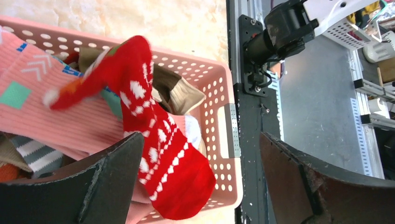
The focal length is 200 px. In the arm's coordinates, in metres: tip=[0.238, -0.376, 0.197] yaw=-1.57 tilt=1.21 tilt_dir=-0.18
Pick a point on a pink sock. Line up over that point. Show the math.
Pink sock: at (32, 116)
Spot straight below the gripper: (170, 148)
Error right in the picture ≈ -0.122 m
Error up in the picture ≈ 0.019 m
Picture right, in the arm's axes = (cos(yaw), sin(yaw)) = (cos(-1.57), sin(-1.57)) = (0.001, -1.000)
Picture up, in the arm's axes = (-sin(yaw), cos(yaw)) = (1.000, 0.001)
Move = error right × picture right + error up × picture up = -0.122 × (0.001, -1.000) + 0.019 × (1.000, 0.001) = (0.019, 0.122) m
Goal = tip + move = (0.238, -0.376) + (0.019, 0.122) = (0.257, -0.254) m
Distance to move = √(0.019² + 0.122²) = 0.123 m
Lined up already (within 0.02 m)? 0.123 ≥ 0.02, so no
